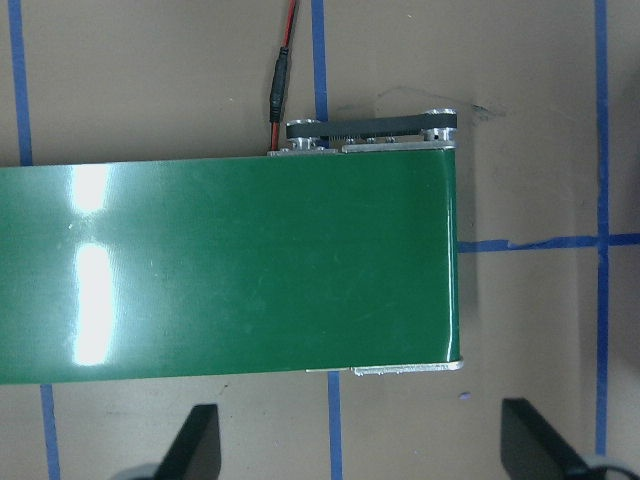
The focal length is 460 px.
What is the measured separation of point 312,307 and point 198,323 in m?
0.08

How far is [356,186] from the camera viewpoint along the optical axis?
32.2cm

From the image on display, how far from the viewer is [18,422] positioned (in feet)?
1.29

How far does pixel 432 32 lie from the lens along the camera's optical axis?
38.0 centimetres

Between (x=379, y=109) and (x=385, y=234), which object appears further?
(x=379, y=109)

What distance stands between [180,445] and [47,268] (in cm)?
25.7

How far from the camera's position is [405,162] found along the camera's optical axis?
321mm

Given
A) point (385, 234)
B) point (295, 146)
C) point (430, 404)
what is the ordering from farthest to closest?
point (430, 404)
point (295, 146)
point (385, 234)

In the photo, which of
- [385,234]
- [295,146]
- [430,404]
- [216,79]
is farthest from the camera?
[430,404]

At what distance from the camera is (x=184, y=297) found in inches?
12.75

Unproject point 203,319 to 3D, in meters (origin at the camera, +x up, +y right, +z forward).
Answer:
(-0.058, -0.086, 0.325)

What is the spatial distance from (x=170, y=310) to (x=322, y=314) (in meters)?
0.11

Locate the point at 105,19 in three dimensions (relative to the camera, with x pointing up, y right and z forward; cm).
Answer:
(17.5, -17.8, 37.0)

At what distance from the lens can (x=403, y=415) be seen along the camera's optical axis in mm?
405

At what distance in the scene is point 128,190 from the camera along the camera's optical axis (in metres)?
0.32

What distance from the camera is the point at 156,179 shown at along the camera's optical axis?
318 millimetres

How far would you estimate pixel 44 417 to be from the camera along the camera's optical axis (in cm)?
39.4

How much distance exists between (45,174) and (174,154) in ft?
0.32

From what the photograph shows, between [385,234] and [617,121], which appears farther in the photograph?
[617,121]

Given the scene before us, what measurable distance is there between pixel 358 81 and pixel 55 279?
0.897 ft

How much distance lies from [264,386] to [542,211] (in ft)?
0.93

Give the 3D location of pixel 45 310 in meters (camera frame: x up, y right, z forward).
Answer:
(-0.051, -0.196, 0.321)
